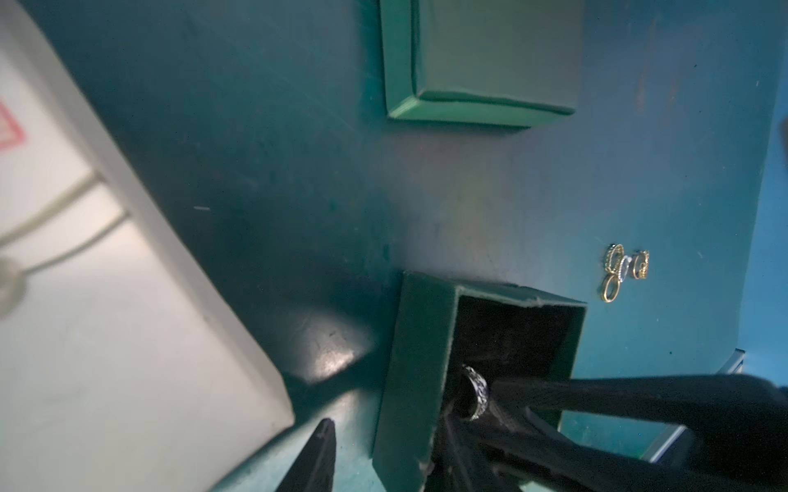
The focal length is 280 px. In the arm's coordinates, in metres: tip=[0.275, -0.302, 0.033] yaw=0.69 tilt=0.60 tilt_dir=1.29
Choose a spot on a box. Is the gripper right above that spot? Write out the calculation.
Box: at (420, 362)
Going straight down, the gripper lands at: (366, 386)
Offset right in the image: about 0.014 m
Offset up in the image: about 0.014 m
Image right, in the arm's axes = (cos(yaw), sin(yaw)) = (cos(0.69), sin(0.69)) = (0.771, 0.637)
Image up, in the arm's axes = (-sin(yaw), cos(yaw)) = (-0.637, 0.771)
Move = offset right * image right + offset up * image up = 0.014 * (0.771, 0.637) + 0.014 * (-0.637, 0.771) = (0.002, 0.020) m
Goal = tip + move = (0.275, -0.302) + (0.002, 0.020) = (0.277, -0.282) m
Distance to move = sqrt(0.002^2 + 0.020^2) = 0.02010 m
Lined up (within 0.02 m)? 0.02010 >= 0.02, so no
